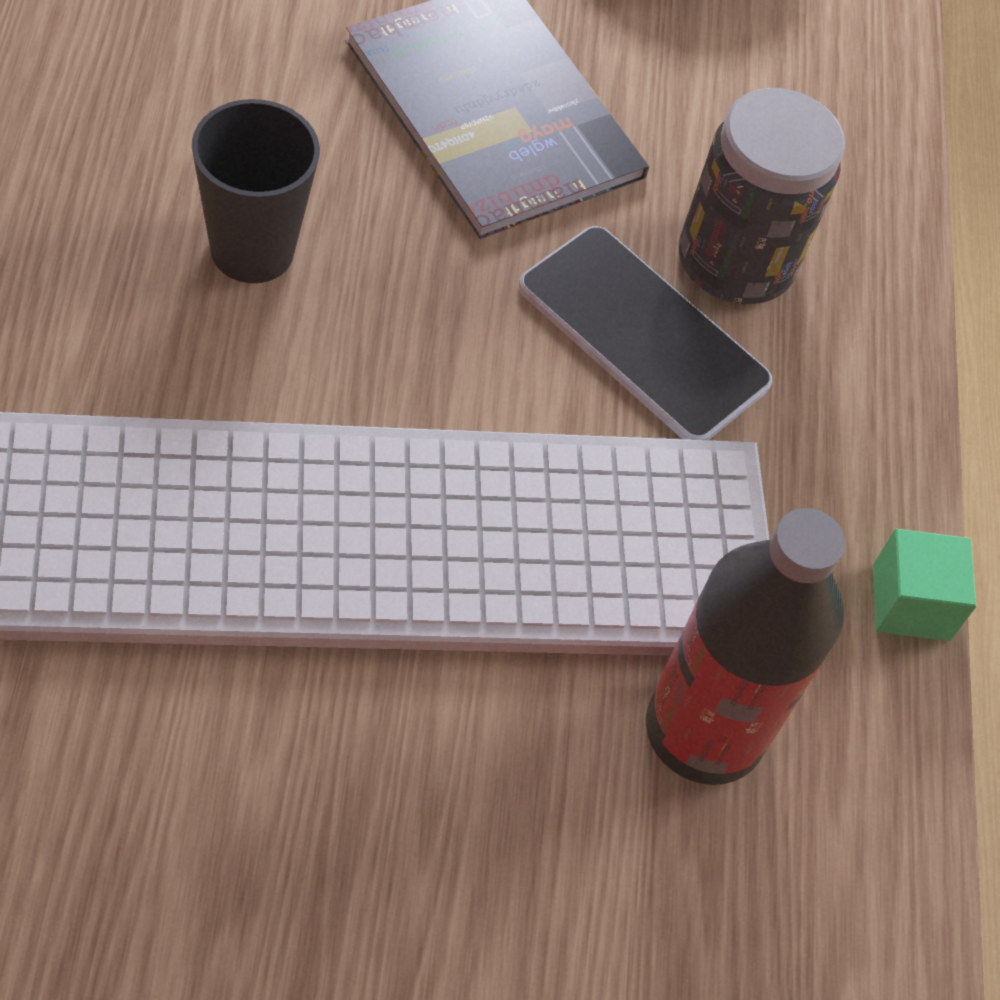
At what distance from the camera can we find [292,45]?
3.877ft

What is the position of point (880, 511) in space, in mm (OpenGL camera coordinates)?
(215, -6, -1059)

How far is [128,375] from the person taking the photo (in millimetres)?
1039

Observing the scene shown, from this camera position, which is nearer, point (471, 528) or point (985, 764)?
point (471, 528)

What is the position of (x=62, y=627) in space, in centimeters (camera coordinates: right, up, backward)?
(-21.9, -6.4, -94.0)

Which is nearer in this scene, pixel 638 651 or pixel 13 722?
pixel 13 722

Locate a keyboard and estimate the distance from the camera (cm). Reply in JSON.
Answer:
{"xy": [362, 534], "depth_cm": 98.7}

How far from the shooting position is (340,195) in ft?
3.69

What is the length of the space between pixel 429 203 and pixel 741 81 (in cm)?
23.6

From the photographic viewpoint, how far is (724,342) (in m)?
1.10

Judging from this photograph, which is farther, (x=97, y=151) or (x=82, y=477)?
(x=97, y=151)

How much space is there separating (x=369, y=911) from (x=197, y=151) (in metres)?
0.41

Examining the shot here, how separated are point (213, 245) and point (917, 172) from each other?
45.3cm

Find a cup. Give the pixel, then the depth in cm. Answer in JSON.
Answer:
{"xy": [254, 163], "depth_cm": 106.9}

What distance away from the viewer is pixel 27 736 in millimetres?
923

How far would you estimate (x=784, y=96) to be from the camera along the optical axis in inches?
41.52

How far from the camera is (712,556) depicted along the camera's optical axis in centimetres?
100.9

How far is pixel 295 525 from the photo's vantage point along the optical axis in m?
0.98

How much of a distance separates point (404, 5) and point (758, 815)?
0.58 meters
